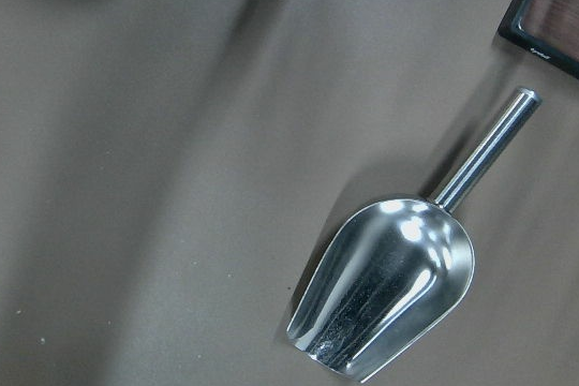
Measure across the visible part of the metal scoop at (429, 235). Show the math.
Actual span ≈ 7.8 cm
Endpoints: (397, 197), (469, 283)
Span in pixels = √((469 - 397)² + (283 - 197)²) = 112 px
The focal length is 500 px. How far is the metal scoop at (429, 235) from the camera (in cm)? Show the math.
Distance from the camera = focal length · actual span / span in pixels = 500 · 7.8 / 112 = 34.8 cm
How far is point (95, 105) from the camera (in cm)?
35.3
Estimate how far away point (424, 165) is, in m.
0.373
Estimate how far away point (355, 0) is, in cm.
36.2
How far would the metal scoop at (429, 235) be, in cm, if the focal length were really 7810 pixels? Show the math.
Distance from the camera = focal length · actual span / span in pixels = 7810 · 7.8 / 112 = 543.9 cm
